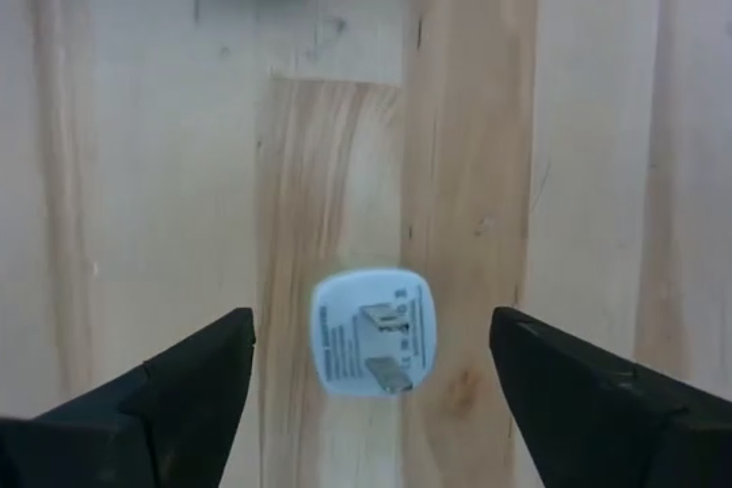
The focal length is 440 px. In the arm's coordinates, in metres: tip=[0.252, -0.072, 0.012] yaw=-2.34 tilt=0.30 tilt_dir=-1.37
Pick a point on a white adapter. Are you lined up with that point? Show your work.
White adapter: pixel (373, 332)
Going straight down, the gripper lands at: (376, 324)
Error right in the picture: about -0.003 m
Error up in the picture: about 0.000 m
Picture right, in the arm's axes = (cos(yaw), sin(yaw)) = (cos(-2.34), sin(-2.34)) = (-0.696, -0.718)
Picture up, in the arm's axes = (-sin(yaw), cos(yaw)) = (0.718, -0.696)
Move = error right * picture right + error up * picture up = -0.003 * (-0.696, -0.718) + 0.000 * (0.718, -0.696) = (0.002, 0.002) m
New position = tip + move = (0.252, -0.072) + (0.002, 0.002) = (0.254, -0.070) m
Distance to move = sqrt(0.002^2 + 0.002^2) = 0.003 m
Lined up (within 0.02 m)? 0.003 < 0.02, so yes
